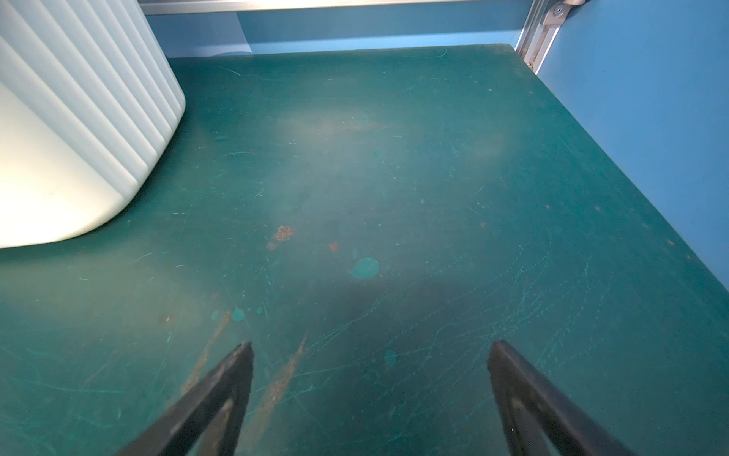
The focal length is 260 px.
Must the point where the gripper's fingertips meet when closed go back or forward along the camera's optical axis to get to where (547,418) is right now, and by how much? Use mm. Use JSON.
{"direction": "back", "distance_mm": 32}

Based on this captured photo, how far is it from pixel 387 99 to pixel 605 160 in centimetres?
21.9

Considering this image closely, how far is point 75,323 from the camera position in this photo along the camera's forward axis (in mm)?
159

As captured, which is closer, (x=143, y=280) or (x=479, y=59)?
(x=143, y=280)

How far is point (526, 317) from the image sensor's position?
15.9 cm

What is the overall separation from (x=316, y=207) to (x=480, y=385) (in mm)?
155

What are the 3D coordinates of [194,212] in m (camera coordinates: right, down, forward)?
(-0.139, 0.002, 0.208)

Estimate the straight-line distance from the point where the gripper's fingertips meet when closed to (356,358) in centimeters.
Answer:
6.1

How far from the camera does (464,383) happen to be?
14.0 cm

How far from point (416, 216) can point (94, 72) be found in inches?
9.70

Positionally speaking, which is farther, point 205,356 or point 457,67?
point 457,67

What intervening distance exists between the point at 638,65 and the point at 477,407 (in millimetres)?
334

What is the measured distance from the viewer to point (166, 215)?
20.7cm

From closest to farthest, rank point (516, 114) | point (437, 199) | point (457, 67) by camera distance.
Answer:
point (437, 199) → point (516, 114) → point (457, 67)

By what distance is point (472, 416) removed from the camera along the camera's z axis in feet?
0.43

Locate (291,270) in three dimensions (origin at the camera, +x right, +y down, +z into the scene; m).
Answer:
(-0.053, 0.040, 0.179)

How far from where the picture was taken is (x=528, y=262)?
7.10 inches

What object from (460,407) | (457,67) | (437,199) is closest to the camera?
(460,407)

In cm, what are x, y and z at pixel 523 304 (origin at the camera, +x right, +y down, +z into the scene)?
(10.0, 5.7, 16.3)

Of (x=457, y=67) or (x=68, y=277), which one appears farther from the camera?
(x=457, y=67)

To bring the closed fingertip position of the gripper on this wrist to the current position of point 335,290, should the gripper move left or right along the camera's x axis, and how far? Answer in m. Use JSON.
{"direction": "left", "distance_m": 0.020}

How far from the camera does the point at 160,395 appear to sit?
0.14 metres

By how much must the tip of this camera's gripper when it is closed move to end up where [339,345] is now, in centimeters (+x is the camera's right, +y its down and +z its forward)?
(-1.5, 2.5, 5.7)

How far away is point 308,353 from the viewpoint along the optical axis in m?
0.15

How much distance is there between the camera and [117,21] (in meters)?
0.19

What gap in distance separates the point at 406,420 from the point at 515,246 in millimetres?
129

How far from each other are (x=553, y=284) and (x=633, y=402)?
63 mm
